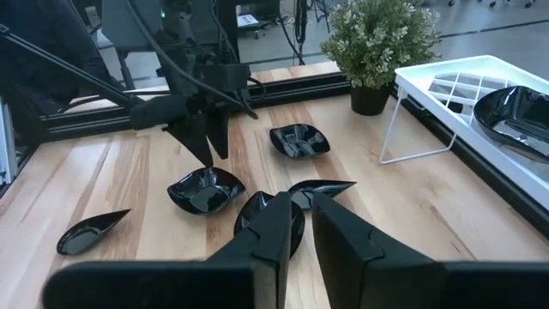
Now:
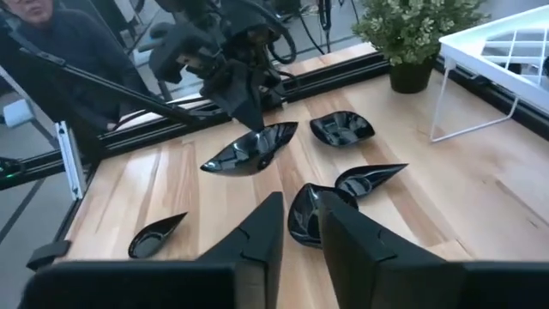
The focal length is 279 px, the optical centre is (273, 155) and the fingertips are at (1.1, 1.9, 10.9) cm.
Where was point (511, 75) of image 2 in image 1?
[449, 112]
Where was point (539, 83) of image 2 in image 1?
[470, 123]
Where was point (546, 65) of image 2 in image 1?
[476, 108]
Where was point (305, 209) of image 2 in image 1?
[254, 216]
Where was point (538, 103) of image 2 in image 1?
[468, 141]
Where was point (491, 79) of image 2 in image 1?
[433, 113]
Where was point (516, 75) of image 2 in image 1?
[453, 113]
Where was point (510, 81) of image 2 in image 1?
[448, 118]
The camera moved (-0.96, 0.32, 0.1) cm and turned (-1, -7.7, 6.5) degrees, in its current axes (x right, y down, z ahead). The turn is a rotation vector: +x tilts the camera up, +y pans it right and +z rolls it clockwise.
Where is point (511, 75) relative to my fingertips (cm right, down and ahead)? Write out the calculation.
Match in image 1: (449, 112)
Lens distortion: small, but there's too little parallax to triangulate reliably
Depth by eye ~ 24.4 cm
Right of the camera ~ 21.2 cm
Down from the camera ~ -7.1 cm
From the fingertips = (right, down, depth) - fingertips = (21.2, -7.1, 24.4) - (1.1, 1.9, 10.9) = (20.1, -9.0, 13.5) cm
Between the fingers? no
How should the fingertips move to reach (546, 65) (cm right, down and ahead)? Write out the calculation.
Match in image 1: (476, 108)
Lens distortion: small
Corrected for the turn = (476, 108) rotated by (1, 7.7, -6.5) degrees = (533, 69)
Disparity in x = 533 - 546 = -13 px
Pixels from centre = 533 - 273 = 260 px
Depth = (focal length * move right - pixels from centre * move ahead) / disparity = (279 * (-0.96) - 260 * 0.1) / (-13) = (-267.84 - 26) / (-13) = -293.84 / (-13) = 22.6 cm
Right of the camera ~ 22.4 cm
Down from the camera ~ -7.3 cm
From the fingertips = (right, down, depth) - fingertips = (22.4, -7.3, 22.6) - (1.1, 1.9, 10.9) = (21.3, -9.2, 11.7) cm
Between the fingers? no
